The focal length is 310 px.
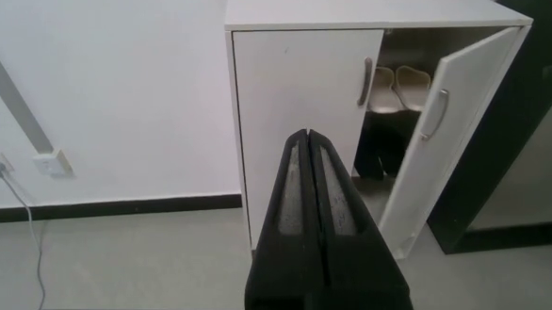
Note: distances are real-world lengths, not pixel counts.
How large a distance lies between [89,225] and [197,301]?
0.46 m

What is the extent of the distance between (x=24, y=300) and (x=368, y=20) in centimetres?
112.8

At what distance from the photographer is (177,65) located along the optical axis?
0.74 meters

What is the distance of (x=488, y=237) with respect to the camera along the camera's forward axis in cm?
93.9

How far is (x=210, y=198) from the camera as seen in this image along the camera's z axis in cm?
104.9

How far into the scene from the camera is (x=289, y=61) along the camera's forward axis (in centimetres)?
47.9

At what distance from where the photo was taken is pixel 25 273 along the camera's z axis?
937 mm

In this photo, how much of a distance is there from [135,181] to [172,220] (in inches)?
7.18

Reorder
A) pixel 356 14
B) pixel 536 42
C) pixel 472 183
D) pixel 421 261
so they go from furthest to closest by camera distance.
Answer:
pixel 421 261, pixel 472 183, pixel 536 42, pixel 356 14

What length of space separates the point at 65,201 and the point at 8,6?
601 millimetres

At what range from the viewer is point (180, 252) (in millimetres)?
981

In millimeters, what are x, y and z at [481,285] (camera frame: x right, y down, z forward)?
(629, 397, 927)

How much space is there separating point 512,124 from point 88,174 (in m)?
1.13

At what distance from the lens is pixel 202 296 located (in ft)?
2.92

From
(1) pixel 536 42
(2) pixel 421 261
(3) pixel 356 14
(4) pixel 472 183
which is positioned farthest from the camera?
(2) pixel 421 261

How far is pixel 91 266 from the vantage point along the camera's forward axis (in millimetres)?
951

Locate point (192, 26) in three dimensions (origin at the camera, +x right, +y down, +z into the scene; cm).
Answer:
(-18.3, -28.3, 68.5)

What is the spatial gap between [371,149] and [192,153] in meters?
0.51

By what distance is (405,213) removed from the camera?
0.70 meters

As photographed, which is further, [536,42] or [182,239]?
[182,239]

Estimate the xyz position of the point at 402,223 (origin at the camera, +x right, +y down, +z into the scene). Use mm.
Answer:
(307, 166, 741)

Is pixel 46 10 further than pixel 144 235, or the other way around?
pixel 144 235

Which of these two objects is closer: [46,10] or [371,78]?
[371,78]
